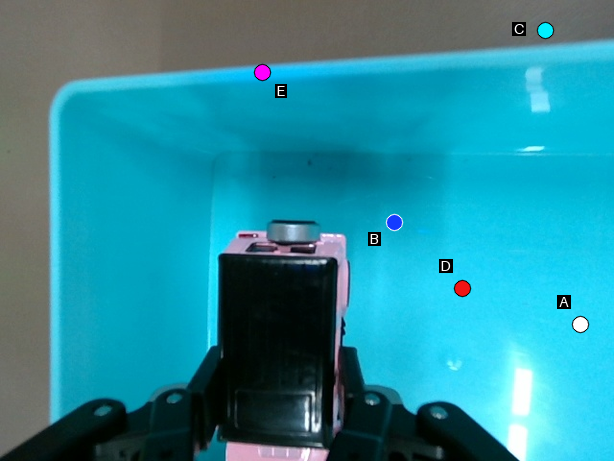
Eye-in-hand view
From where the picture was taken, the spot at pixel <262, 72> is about 12.2 centimeters away.
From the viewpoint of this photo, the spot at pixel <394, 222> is 20.7 centimeters away.
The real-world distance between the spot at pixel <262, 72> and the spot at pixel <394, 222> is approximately 11.6 centimeters.
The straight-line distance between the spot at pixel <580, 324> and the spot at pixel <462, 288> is 5.8 centimeters.
